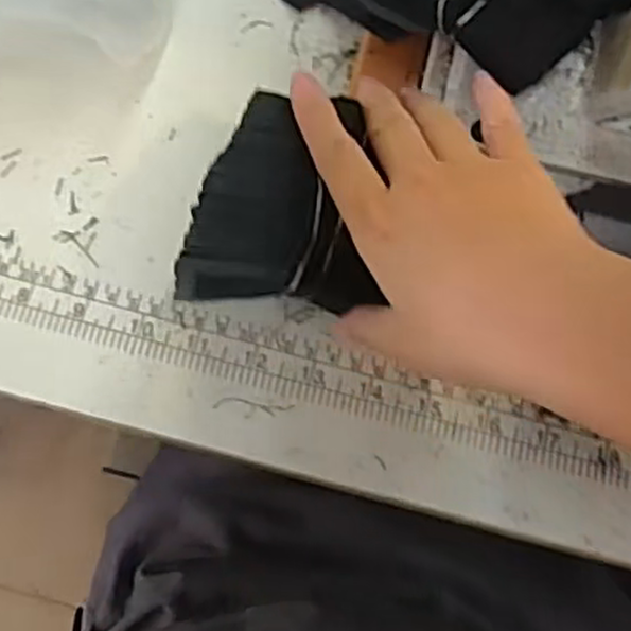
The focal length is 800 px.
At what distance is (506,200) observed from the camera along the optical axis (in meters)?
0.26

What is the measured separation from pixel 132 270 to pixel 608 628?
328mm

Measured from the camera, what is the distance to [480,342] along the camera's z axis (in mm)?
250

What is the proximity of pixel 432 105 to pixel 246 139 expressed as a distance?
3.06 inches

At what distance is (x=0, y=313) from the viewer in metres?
0.35

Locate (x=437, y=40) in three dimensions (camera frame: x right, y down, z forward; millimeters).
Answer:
(58, -130, 368)

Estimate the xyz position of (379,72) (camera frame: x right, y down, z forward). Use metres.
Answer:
(0.030, -0.115, 0.368)

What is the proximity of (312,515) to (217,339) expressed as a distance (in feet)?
0.57

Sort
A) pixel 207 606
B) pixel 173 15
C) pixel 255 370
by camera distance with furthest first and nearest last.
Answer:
pixel 207 606 > pixel 173 15 > pixel 255 370

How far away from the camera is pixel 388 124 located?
12.13 inches

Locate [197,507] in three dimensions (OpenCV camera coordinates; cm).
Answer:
(-7.3, 11.8, 50.9)

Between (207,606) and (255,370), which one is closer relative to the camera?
(255,370)

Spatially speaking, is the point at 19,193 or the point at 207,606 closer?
the point at 19,193

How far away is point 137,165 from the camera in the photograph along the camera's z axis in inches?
14.33

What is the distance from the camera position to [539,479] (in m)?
0.34

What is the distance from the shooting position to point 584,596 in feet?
1.52

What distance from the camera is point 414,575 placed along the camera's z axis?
1.450ft

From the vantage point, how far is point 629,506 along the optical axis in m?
0.34

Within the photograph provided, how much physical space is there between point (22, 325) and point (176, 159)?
100mm

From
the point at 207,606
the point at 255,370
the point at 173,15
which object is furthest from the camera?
the point at 207,606

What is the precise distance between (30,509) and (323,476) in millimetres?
845

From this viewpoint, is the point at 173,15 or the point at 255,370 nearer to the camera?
the point at 255,370

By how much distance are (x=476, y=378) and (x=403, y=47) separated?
0.19 meters
